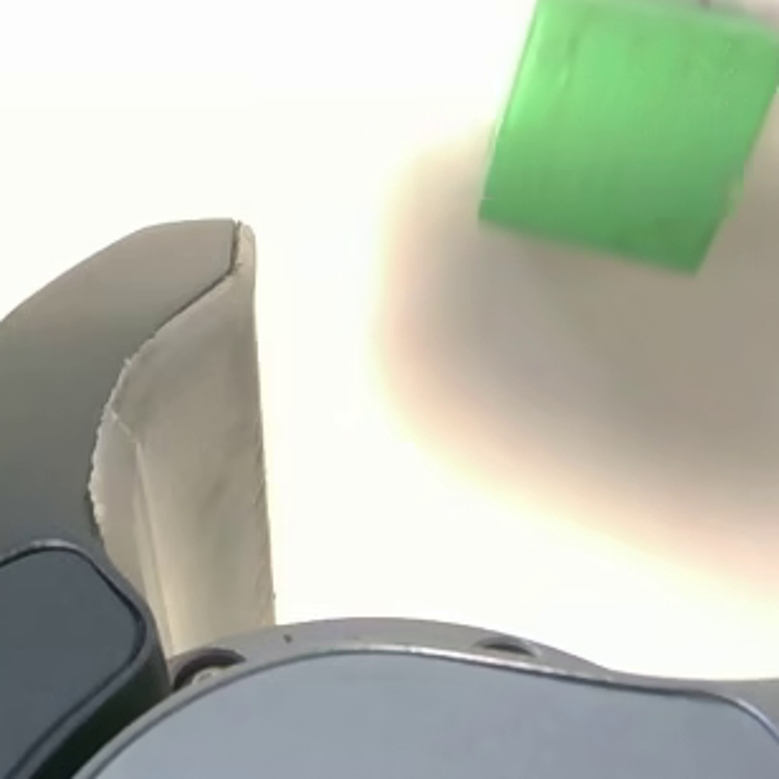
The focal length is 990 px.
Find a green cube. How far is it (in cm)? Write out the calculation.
Position in the image: (633, 125)
Endpoints: (514, 88), (744, 158)
Size in the image = √((744 - 514)² + (158 - 88)²) = 240 px
Real size ≈ 3.9 cm
Distance from the camera = focal length · real size / size in the image = 990 · 3.9 / 240 = 16.1 cm
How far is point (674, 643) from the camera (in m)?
0.239
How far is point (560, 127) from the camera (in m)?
0.166
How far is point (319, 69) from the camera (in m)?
0.203
